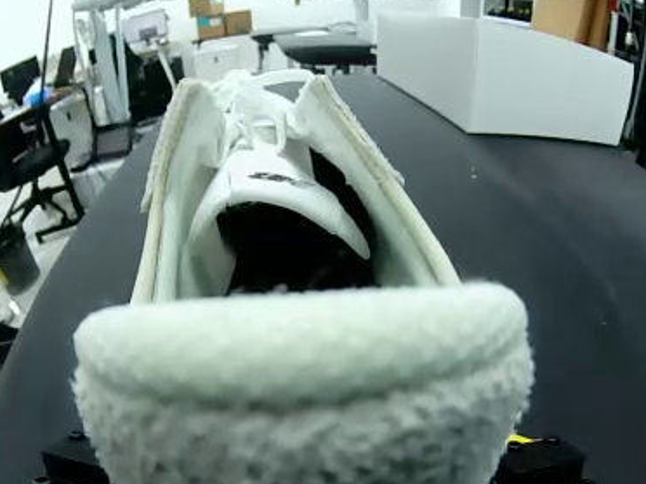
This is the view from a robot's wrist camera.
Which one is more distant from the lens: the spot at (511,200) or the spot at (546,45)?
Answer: the spot at (546,45)
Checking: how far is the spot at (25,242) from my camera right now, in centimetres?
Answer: 132.4cm
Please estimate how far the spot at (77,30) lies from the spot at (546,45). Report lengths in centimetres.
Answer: 209.5cm
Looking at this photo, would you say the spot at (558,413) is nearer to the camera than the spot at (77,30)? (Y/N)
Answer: Y
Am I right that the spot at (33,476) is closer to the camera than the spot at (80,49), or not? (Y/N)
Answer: Y
